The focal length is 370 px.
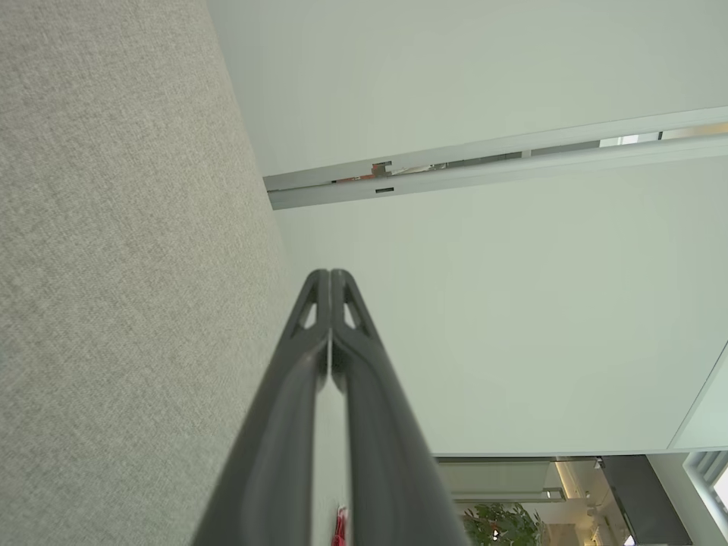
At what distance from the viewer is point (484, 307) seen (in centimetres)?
87.1

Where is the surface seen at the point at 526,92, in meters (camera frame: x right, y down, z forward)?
(0.258, -0.287, 0.603)

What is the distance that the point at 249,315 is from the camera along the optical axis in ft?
1.016

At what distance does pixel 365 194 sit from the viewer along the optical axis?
70.7cm

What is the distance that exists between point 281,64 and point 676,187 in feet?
2.416

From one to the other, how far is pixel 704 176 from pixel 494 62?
17.89 inches

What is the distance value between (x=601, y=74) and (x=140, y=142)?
2.215ft

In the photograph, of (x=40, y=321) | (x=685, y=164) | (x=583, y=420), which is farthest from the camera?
(x=583, y=420)

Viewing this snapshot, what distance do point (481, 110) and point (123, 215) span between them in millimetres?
590

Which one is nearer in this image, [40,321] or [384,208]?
[40,321]

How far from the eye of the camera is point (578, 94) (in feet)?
1.987

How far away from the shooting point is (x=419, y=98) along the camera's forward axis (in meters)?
0.600

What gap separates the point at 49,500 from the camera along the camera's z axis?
0.425ft

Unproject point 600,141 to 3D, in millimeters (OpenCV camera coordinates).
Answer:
(409, -229, 669)

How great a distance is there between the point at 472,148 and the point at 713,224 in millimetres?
515

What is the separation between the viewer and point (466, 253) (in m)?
0.788

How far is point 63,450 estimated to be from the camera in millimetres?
136

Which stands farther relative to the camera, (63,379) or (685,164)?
(685,164)

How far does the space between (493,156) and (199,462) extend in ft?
2.157

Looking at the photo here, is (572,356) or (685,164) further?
(572,356)

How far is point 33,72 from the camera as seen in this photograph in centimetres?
13.0

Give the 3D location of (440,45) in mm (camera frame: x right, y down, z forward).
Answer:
(116, -344, 558)

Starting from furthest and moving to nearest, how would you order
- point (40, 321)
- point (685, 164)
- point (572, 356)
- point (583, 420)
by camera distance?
point (583, 420), point (572, 356), point (685, 164), point (40, 321)
